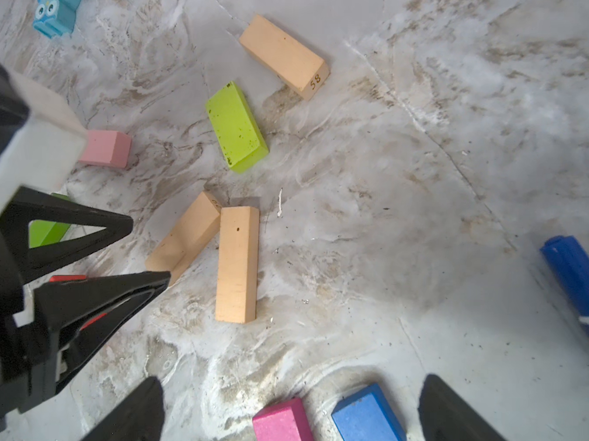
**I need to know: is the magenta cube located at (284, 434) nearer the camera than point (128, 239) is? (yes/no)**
yes

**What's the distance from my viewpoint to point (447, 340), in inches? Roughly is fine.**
approx. 6 inches

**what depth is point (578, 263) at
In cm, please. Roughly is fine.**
approx. 14 centimeters

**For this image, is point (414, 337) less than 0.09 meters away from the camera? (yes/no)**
no

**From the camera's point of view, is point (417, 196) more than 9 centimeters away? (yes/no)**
yes

